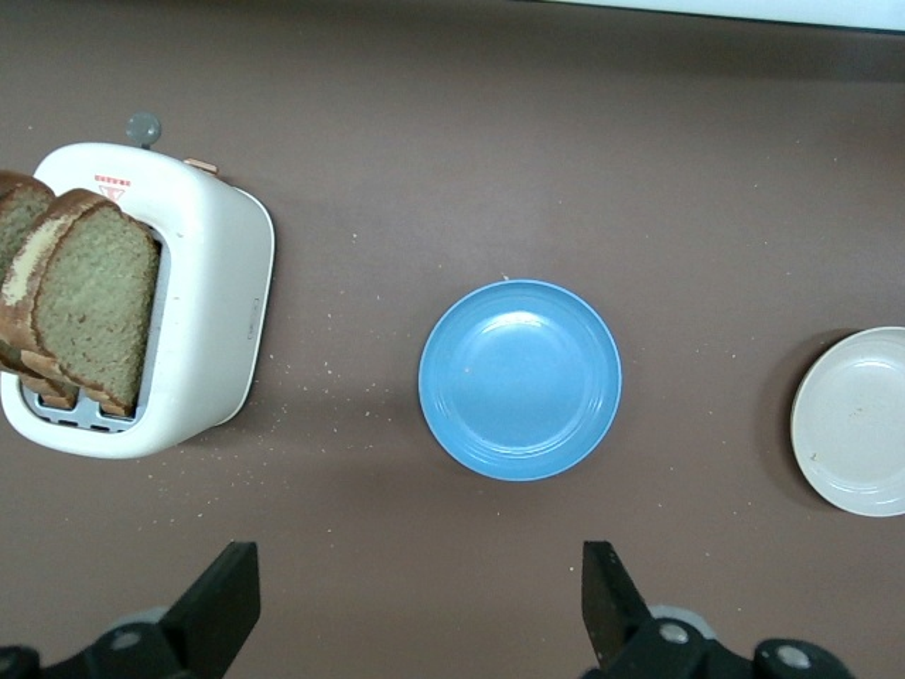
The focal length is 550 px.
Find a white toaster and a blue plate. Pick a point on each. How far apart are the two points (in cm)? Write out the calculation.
White toaster: at (212, 229), depth ≈ 39.2 cm
Blue plate: at (519, 378), depth ≈ 55.1 cm
Offset in the image plane ≈ 26.5 cm
Depth offset = 55.1 − 39.2 = 15.9 cm
Straight-line distance = √(offset in the image plane² + depth offset²) = √(26.5² + 15.9²) = 30.9 cm
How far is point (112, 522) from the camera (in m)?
0.552
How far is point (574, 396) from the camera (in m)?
0.551
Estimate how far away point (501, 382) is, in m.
0.551
